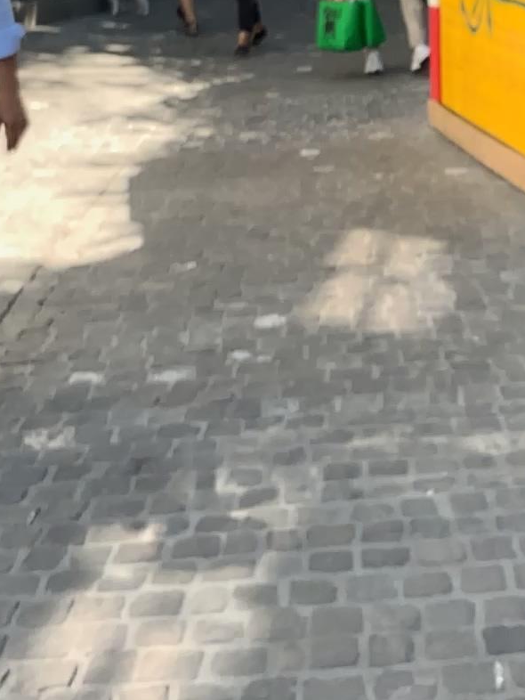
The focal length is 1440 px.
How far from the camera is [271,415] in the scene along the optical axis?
3.62m

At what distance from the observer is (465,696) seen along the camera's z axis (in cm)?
238

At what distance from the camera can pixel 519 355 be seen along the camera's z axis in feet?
12.8

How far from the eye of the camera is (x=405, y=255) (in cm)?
495

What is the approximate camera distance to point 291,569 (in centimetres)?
284

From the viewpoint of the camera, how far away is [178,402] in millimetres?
3770

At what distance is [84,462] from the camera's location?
11.3 ft

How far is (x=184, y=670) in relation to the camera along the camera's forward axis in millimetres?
2545
